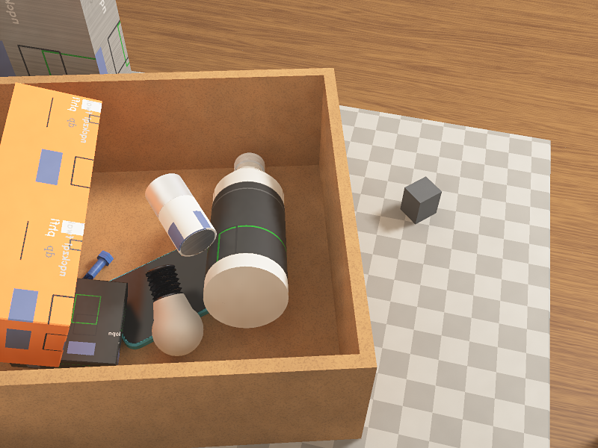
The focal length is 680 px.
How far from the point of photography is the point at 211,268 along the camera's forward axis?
1.688ft

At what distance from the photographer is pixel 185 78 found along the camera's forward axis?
60.7cm

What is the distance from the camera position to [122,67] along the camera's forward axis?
27.48 inches

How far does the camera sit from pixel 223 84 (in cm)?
61.4

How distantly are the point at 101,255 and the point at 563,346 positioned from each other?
1.035 metres

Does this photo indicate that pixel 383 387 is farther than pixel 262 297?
Yes

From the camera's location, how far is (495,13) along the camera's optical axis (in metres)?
2.048

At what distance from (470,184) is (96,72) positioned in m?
0.386

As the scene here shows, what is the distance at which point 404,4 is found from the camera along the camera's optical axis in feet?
6.801

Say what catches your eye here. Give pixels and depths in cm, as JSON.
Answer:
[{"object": "box", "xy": [42, 218], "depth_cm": 49.3}, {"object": "battery", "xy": [180, 215], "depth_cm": 52.2}, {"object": "bottle", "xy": [247, 248], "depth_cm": 51.5}, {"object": "block", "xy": [420, 200], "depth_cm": 63.7}]

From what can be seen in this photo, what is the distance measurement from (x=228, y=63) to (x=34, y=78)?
1.318 meters

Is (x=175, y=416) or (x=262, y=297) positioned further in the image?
(x=262, y=297)

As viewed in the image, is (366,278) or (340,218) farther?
(366,278)

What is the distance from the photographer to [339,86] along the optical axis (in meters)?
1.828

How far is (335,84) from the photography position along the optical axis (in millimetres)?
605

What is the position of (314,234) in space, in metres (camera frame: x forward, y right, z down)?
(0.647, 0.015, 0.010)

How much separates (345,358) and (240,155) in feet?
0.927

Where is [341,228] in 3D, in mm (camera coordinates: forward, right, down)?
(514, 32, 3)
